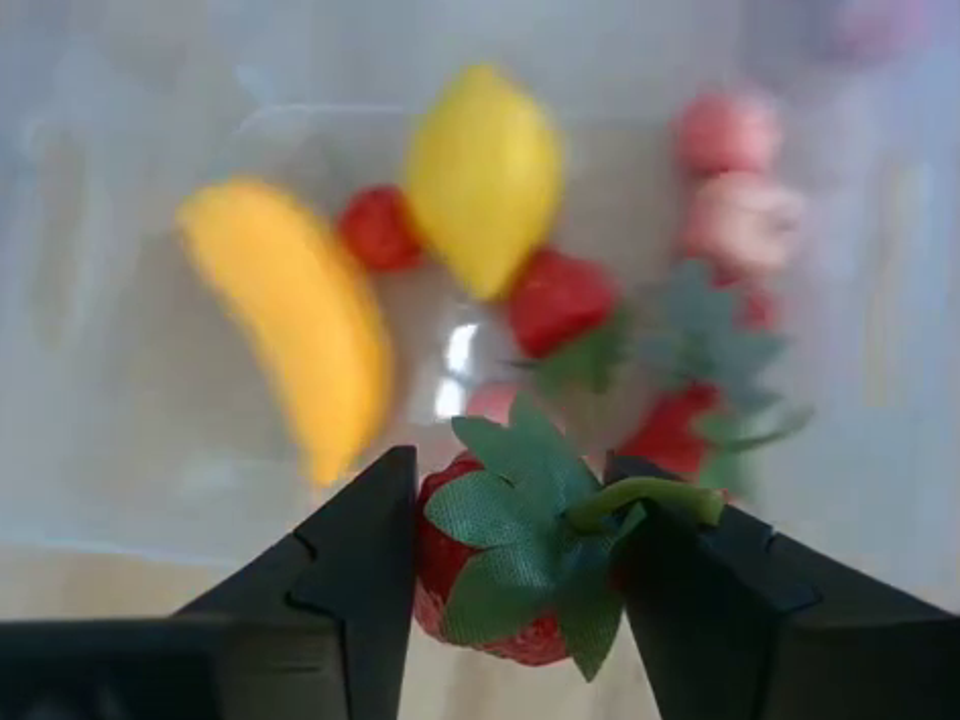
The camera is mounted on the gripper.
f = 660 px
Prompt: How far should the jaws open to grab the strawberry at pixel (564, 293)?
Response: My estimate is 2.9 cm.

